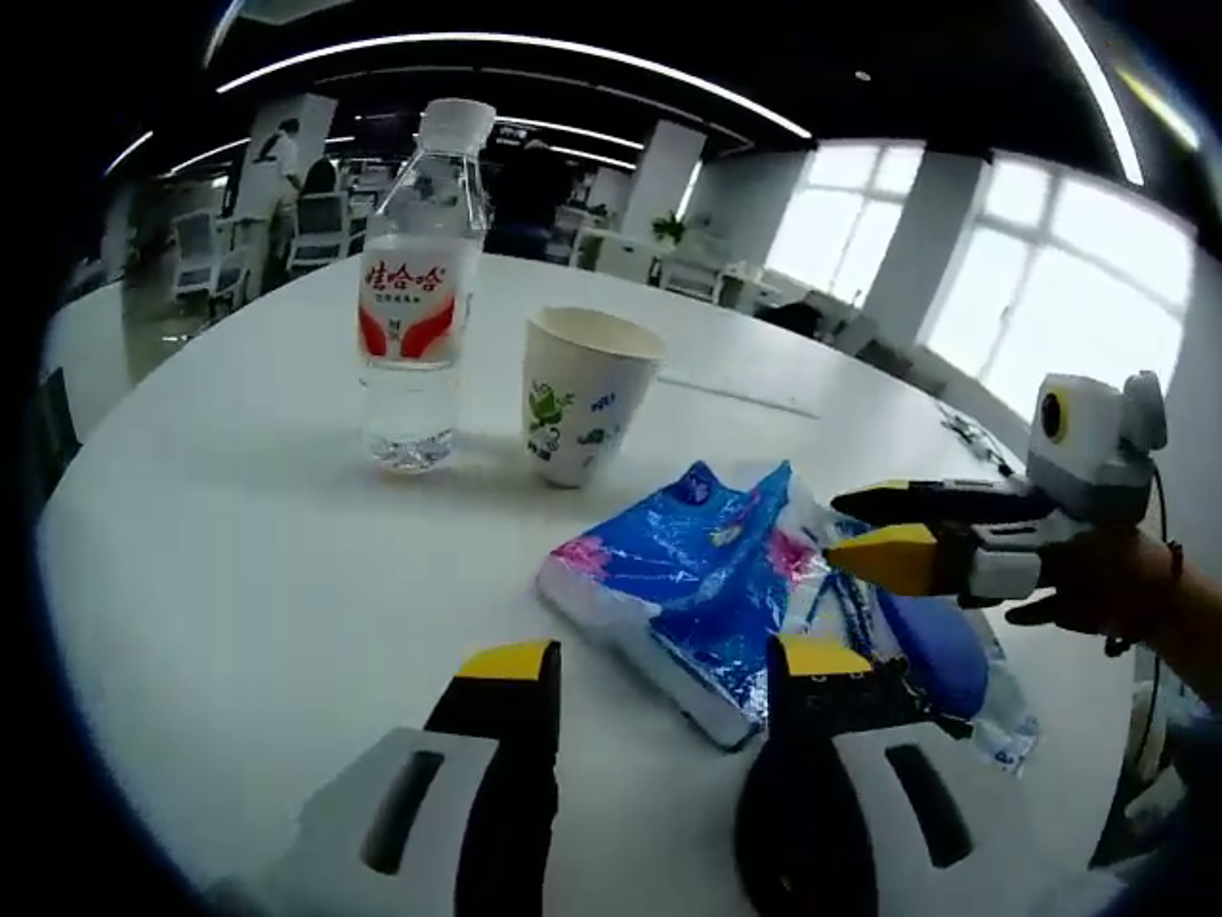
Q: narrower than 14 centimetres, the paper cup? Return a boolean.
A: true
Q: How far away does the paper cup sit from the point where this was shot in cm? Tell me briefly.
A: The paper cup sits about 16.6 centimetres away.
